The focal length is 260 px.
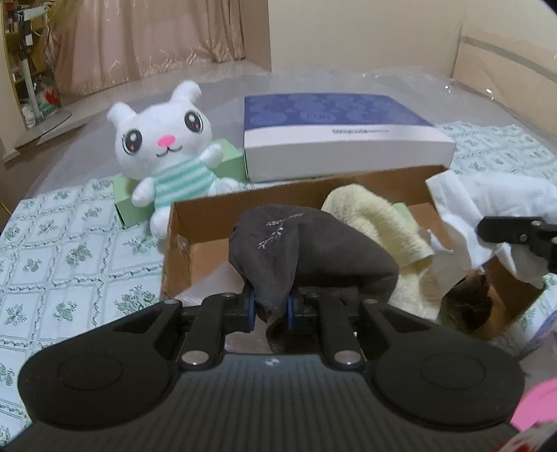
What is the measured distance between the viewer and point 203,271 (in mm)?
259

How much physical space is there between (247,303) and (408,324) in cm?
6.5

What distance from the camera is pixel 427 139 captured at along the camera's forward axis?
35.3cm

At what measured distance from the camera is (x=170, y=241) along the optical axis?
21.0 cm

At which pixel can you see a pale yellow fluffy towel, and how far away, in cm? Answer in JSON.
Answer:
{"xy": [376, 216], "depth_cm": 18.8}

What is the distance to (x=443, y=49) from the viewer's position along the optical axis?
1.074 meters

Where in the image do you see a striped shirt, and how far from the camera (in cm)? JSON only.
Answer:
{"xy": [184, 180], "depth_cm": 27.5}

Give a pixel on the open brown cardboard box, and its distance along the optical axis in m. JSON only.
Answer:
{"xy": [181, 222], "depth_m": 0.258}

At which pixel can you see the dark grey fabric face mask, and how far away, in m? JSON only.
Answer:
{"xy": [306, 250], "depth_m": 0.142}

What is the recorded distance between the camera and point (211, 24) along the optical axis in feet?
4.325

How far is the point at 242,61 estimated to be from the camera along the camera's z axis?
4.761 ft

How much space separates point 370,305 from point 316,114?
1.327 ft

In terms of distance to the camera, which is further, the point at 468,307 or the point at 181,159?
the point at 181,159

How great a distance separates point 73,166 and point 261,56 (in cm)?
104.1

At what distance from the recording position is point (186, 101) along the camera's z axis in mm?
281

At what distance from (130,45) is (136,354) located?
6.354 ft

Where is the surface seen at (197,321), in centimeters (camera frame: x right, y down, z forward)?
(-2.4, 3.3, 7.8)

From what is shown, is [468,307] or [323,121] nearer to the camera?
[468,307]

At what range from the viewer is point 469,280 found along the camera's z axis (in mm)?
187

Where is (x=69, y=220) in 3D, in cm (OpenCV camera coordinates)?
(-32.5, 0.0, 32.5)

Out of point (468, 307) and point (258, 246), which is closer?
point (258, 246)
